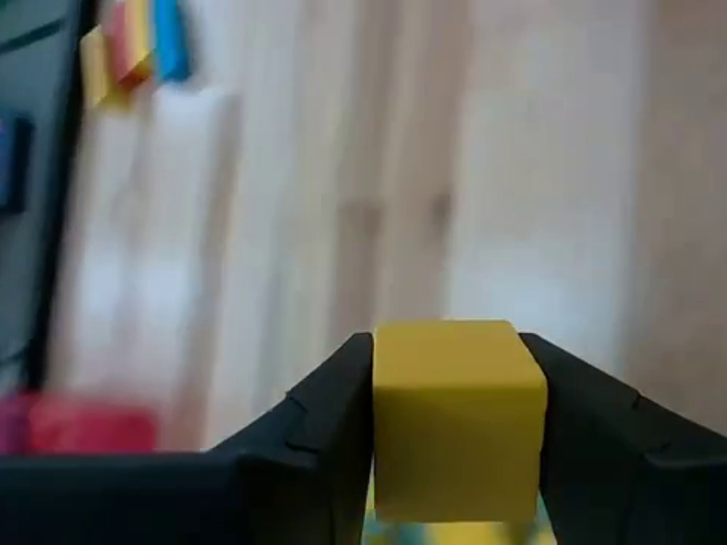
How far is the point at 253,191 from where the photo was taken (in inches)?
13.66

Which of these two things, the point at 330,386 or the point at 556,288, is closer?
the point at 330,386

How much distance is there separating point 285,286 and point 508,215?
0.151 meters

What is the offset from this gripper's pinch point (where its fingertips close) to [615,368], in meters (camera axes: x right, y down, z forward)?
(0.094, 0.023, 0.101)

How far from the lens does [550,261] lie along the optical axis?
0.753 feet

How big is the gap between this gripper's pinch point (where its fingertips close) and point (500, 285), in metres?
0.144

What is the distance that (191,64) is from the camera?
400mm

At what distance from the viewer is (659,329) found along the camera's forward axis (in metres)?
0.201

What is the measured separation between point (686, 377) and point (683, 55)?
0.140 meters

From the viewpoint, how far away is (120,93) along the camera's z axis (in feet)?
1.462

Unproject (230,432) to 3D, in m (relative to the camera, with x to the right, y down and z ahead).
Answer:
(-0.089, 0.108, 0.337)

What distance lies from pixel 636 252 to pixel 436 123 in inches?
4.95

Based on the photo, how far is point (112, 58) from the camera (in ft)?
1.449

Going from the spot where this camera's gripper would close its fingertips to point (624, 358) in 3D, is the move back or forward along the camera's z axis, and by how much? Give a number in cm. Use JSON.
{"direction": "forward", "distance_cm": 9.9}

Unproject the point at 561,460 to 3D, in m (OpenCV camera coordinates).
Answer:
(0.031, 0.030, 0.075)

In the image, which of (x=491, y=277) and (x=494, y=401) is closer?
(x=494, y=401)

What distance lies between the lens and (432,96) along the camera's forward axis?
0.275 metres

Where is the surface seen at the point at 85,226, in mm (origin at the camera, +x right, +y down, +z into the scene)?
(-253, -42, 465)

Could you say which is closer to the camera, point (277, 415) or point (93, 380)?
point (277, 415)

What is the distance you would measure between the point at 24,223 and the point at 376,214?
39.5 cm

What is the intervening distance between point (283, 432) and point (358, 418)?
16 mm

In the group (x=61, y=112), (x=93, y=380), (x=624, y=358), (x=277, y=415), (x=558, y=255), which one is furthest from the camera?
(x=61, y=112)

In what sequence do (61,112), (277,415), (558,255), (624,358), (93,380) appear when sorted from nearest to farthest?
(277,415) → (624,358) → (558,255) → (93,380) → (61,112)

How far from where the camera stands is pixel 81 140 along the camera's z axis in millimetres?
484

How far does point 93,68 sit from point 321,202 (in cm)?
28.6

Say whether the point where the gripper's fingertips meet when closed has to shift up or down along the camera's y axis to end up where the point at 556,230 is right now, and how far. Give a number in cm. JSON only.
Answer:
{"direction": "up", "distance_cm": 4.0}

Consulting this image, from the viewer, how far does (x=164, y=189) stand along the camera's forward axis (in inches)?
15.90
